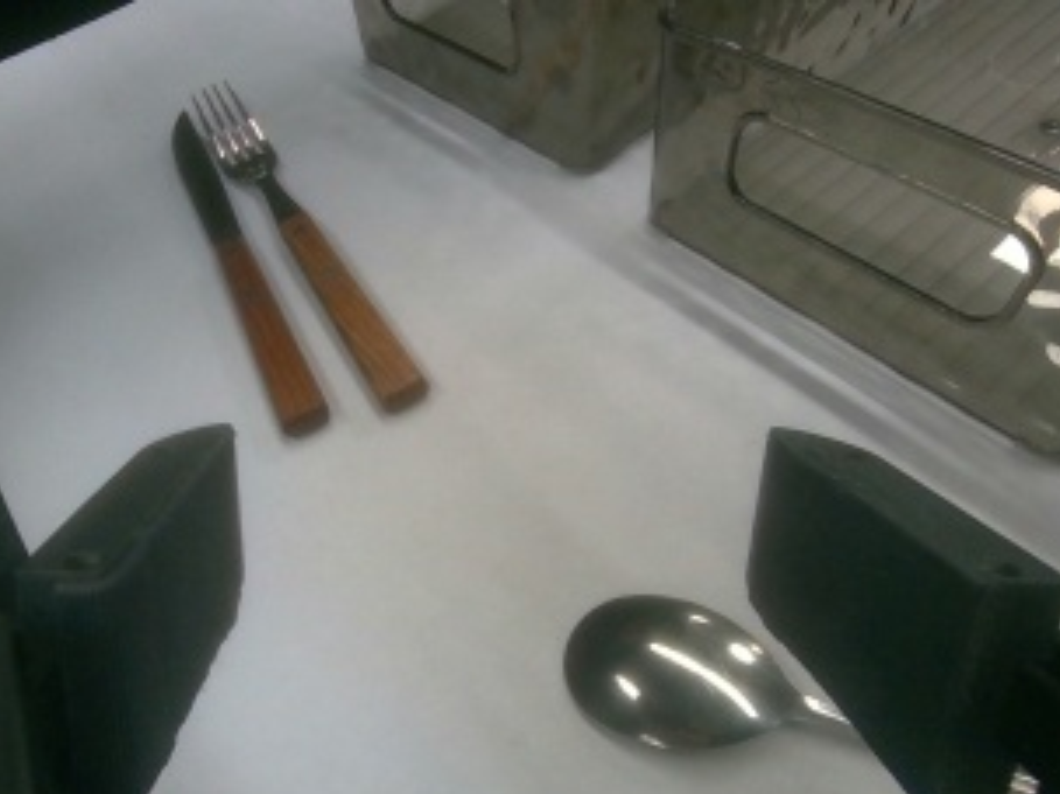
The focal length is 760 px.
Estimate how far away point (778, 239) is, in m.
0.23
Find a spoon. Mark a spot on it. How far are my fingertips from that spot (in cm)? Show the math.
Where the fingertips would meet: pixel (485, 478), depth ≈ 11.2 cm
Spoon: pixel (669, 673), depth ≈ 18.5 cm
Ahead = object depth - fingertip depth = 18.5 - 11.2 = 7.3 cm
Right of the fingertips ≈ 5.1 cm
Down from the fingertips ≈ 5.3 cm
Straight-line distance = √(ahead² + right² + down²) = √(7.3² + 5.1² + 5.3²) = 10.4 cm
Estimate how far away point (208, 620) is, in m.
0.09
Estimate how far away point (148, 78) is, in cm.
38.6
